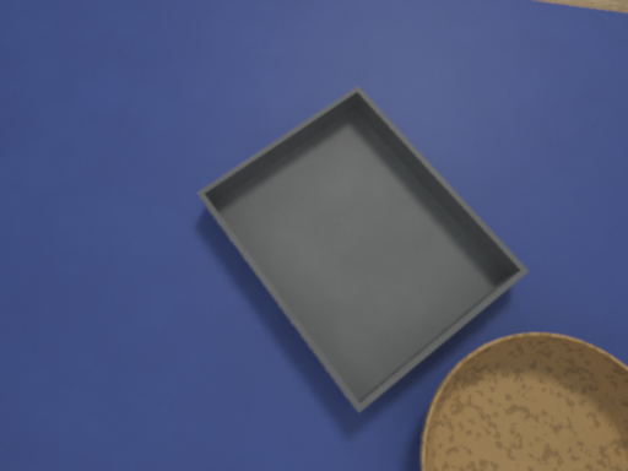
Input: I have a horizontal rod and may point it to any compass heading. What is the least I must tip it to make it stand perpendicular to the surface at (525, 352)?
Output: 35 deg
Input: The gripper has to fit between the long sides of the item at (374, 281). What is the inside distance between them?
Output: 11.3 cm
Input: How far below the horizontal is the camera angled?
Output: 72 deg
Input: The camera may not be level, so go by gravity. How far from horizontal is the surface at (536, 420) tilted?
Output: 0 deg
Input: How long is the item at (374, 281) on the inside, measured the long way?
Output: 14.3 cm
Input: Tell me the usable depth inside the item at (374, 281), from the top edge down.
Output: 1.9 cm
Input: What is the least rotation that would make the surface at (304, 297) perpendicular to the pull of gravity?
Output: 0 deg
